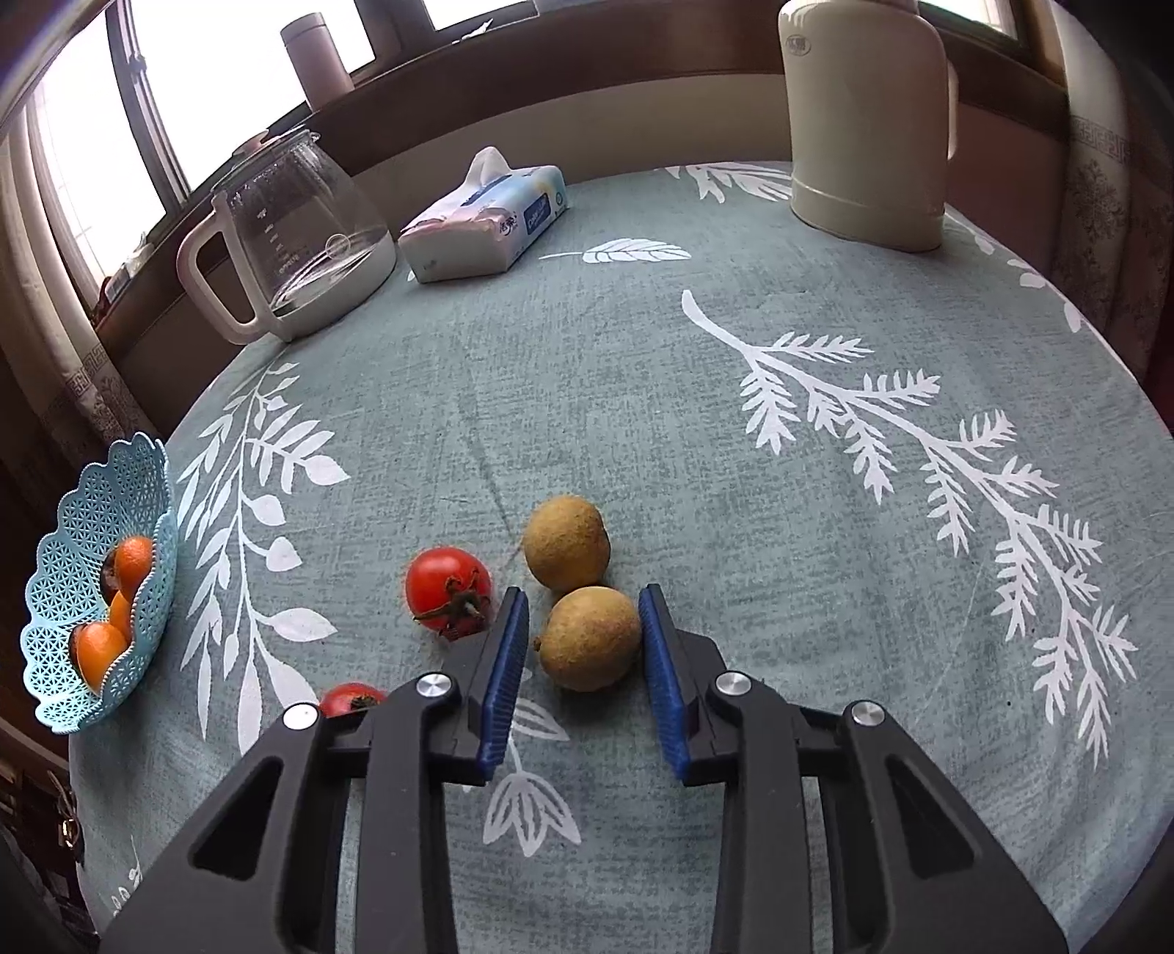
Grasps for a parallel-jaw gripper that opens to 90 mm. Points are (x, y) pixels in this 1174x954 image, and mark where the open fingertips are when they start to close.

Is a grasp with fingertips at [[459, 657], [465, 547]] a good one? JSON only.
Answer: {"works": true}

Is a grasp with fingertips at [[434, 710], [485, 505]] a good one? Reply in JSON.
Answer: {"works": true}

